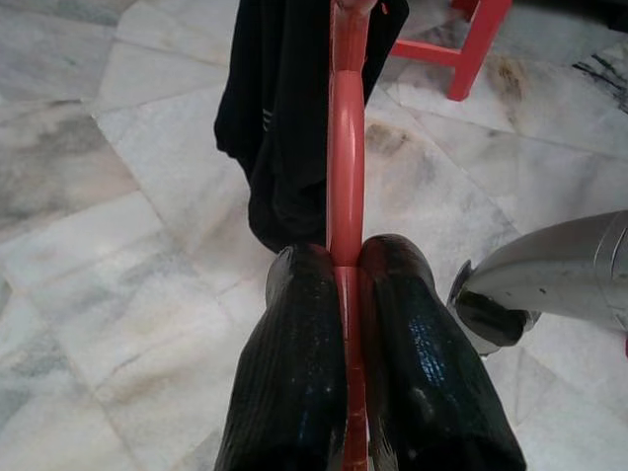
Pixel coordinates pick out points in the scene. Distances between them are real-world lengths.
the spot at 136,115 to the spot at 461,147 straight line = 75.6 cm
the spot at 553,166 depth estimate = 95.5 cm
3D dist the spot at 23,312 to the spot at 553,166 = 116.9 cm
